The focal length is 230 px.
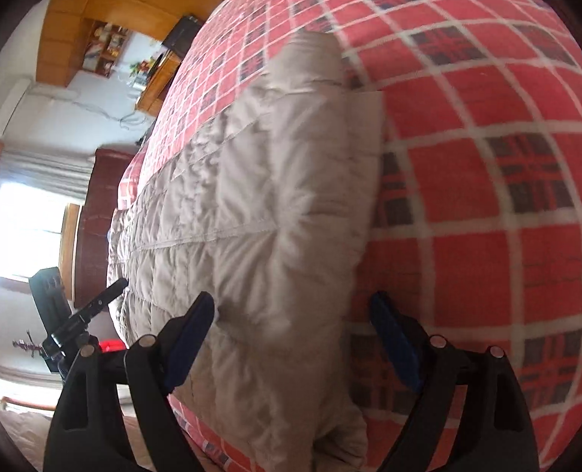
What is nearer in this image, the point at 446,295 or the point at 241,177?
the point at 446,295

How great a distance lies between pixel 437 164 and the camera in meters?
0.09

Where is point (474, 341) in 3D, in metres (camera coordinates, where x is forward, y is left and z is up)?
(0.071, -0.083, -0.048)

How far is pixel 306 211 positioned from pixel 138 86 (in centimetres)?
342.7

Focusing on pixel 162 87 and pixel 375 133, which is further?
pixel 162 87

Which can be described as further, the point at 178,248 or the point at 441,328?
the point at 178,248

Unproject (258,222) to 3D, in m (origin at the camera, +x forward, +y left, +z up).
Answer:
(0.116, 0.016, 0.007)

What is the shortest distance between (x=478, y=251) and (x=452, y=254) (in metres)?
0.01

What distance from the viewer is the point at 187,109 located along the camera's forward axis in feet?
1.21

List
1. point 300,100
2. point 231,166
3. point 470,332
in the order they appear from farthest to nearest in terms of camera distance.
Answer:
point 231,166 → point 300,100 → point 470,332

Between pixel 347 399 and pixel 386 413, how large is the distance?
24 mm

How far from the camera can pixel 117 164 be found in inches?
92.77

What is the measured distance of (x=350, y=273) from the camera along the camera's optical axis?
0.336ft

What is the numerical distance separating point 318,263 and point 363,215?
0.04m

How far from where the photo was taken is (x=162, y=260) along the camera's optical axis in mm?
201

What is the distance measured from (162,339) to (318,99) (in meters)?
0.13

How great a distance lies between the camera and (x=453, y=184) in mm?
87

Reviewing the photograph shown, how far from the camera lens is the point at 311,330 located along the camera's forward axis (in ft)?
0.31

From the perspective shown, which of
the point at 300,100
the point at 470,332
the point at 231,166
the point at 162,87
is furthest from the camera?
the point at 162,87

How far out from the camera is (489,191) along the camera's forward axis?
0.07 meters

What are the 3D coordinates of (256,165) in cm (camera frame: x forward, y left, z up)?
(12.4, 1.9, 3.9)

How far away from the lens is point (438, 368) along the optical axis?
5.6cm

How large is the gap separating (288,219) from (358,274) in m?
0.05
